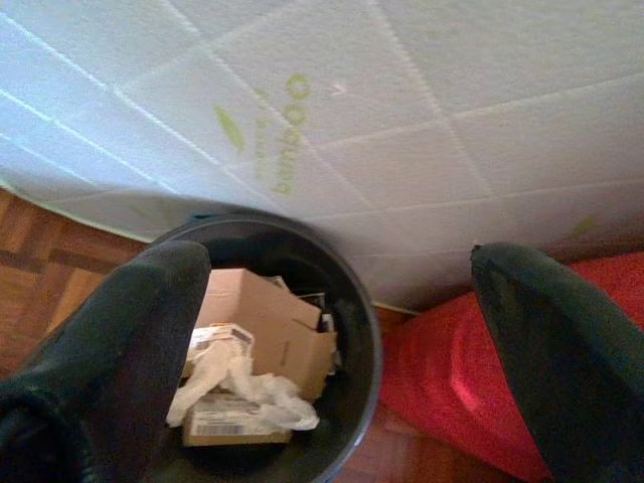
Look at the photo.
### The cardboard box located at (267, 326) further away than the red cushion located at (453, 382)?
yes

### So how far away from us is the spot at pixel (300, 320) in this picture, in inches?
~20.3 in

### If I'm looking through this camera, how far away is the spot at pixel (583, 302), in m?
~0.068 m

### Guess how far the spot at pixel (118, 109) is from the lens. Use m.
~0.316 m

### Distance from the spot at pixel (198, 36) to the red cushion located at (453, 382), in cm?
~36.9 cm

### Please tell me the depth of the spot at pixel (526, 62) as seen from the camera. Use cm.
~19.4 cm

